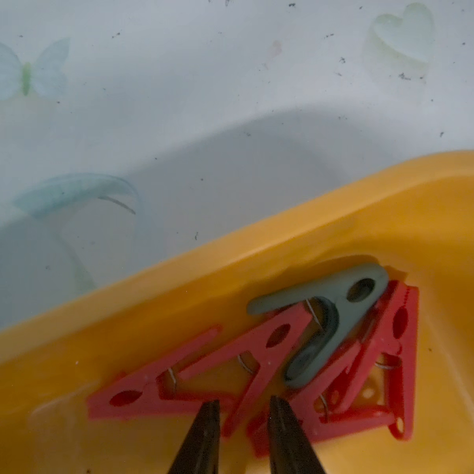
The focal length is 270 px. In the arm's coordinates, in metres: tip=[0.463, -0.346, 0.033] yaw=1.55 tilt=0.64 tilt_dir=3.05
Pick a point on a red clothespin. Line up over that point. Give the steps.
Red clothespin: at (271, 339)
Spot straight below the gripper: (243, 394)
Error right in the picture: about 0.011 m
Error up in the picture: about 0.019 m
Picture right, in the arm's axes = (cos(yaw), sin(yaw)) = (cos(1.55), sin(1.55)) = (0.021, 1.000)
Picture up, in the arm's axes = (-sin(yaw), cos(yaw)) = (-1.000, 0.021)
Move = error right * picture right + error up * picture up = 0.011 * (0.021, 1.000) + 0.019 * (-1.000, 0.021) = (-0.019, 0.011) m
New position = tip + move = (0.463, -0.346) + (-0.019, 0.011) = (0.444, -0.335) m
Length of the move = sqrt((-0.019)^2 + 0.011^2) = 0.022 m
Lined up to begin with (within 0.02 m)? 0.022 >= 0.02, so no
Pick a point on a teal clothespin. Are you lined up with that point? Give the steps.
Teal clothespin: at (348, 292)
Spot straight below the gripper: (243, 394)
Error right in the picture: about 0.040 m
Error up in the picture: about 0.036 m
Picture right, in the arm's axes = (cos(yaw), sin(yaw)) = (cos(1.55), sin(1.55)) = (0.021, 1.000)
Picture up, in the arm's axes = (-sin(yaw), cos(yaw)) = (-1.000, 0.021)
Move = error right * picture right + error up * picture up = 0.040 * (0.021, 1.000) + 0.036 * (-1.000, 0.021) = (-0.035, 0.041) m
New position = tip + move = (0.463, -0.346) + (-0.035, 0.041) = (0.428, -0.305) m
Length of the move = sqrt((-0.035)^2 + 0.041^2) = 0.054 m
Lined up (within 0.02 m)? 0.054 >= 0.02, so no
